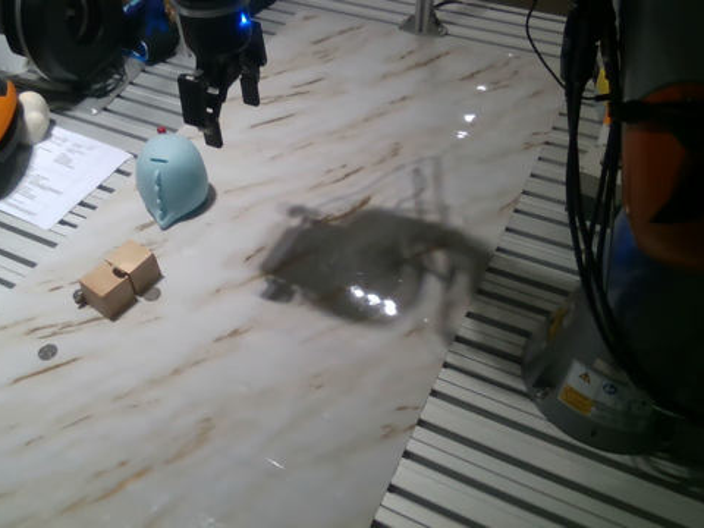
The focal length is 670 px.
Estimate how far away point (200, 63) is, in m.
0.737
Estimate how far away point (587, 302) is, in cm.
69.3
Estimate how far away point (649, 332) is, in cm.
65.0
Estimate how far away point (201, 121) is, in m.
0.747
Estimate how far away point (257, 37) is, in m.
0.799
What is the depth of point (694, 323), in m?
0.642
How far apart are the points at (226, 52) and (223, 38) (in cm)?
1.6
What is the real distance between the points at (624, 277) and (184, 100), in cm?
49.5
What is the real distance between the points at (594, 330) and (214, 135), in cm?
47.1
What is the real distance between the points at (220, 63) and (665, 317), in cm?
52.8
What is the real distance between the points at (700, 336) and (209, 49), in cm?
57.1
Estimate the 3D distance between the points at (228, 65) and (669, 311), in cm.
52.2
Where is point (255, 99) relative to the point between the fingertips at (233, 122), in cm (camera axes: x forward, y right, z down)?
1.6, 2.6, -3.3
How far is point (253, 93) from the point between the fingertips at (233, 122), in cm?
4.6
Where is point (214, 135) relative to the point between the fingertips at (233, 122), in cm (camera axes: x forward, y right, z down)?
-4.3, -1.7, 2.5
